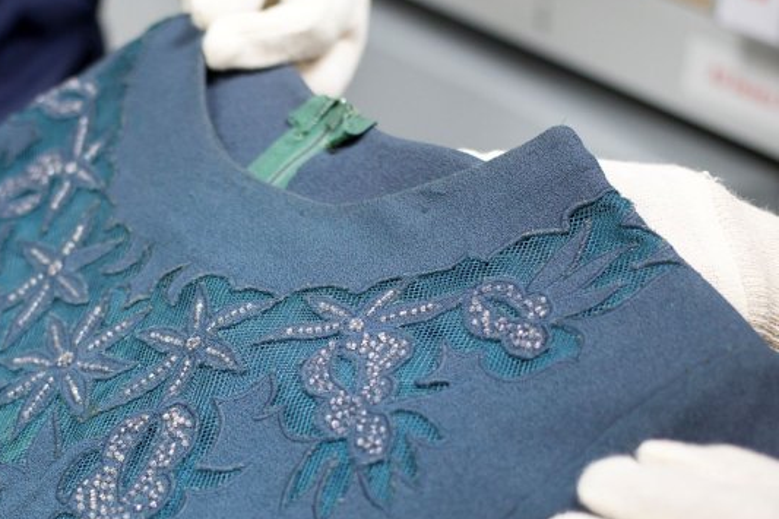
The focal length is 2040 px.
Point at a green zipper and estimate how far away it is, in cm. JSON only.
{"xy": [310, 138], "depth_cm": 80.1}
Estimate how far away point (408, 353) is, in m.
0.702
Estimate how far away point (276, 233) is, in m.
0.755
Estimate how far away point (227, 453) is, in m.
0.703
